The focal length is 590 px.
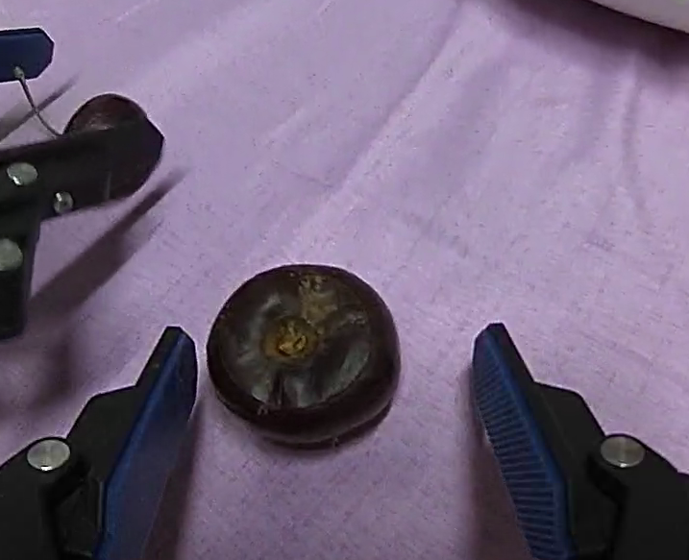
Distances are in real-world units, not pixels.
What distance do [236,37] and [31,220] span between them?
129 mm

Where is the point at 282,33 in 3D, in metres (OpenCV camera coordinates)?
(-0.023, -0.091, 0.205)

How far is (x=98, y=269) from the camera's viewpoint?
0.536 ft

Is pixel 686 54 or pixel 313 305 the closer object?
pixel 313 305

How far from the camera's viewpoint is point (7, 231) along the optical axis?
0.10 meters

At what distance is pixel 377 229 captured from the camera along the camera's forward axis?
6.27 inches

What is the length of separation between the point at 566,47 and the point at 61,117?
187 mm

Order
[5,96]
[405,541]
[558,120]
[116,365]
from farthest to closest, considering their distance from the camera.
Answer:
[5,96]
[558,120]
[116,365]
[405,541]

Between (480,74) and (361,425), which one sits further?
(480,74)

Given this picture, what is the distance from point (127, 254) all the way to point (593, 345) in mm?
129

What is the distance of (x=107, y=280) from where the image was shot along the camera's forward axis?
0.16m

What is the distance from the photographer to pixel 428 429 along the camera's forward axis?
13.2 centimetres

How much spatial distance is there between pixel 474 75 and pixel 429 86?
0.053ft

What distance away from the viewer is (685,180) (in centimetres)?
15.3

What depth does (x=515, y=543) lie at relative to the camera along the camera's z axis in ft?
0.38

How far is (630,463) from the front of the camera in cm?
7.8

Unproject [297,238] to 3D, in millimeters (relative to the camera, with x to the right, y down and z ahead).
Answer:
(-13, -11, 161)

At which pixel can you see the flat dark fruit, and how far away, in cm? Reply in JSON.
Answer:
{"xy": [305, 354], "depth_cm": 12.2}
